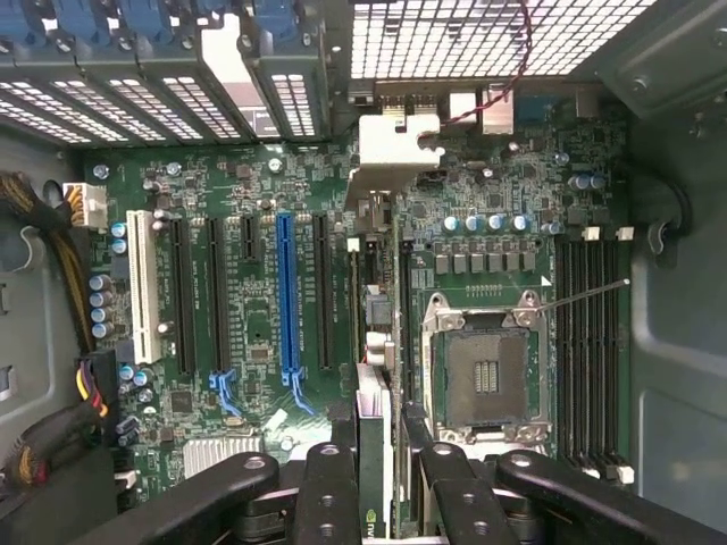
Along the viewing direction, how far away is the processor socket located at (487, 368)? Answer in a sentence.
The depth is 26.9 cm.
How far does the camera sit from the gpu located at (374, 483)? Tell me briefly.
Close to 12.6 cm.
what is distance between the surface at (604, 208) and the gpu located at (374, 483)
Tell me briefly.
Close to 22.6 cm.
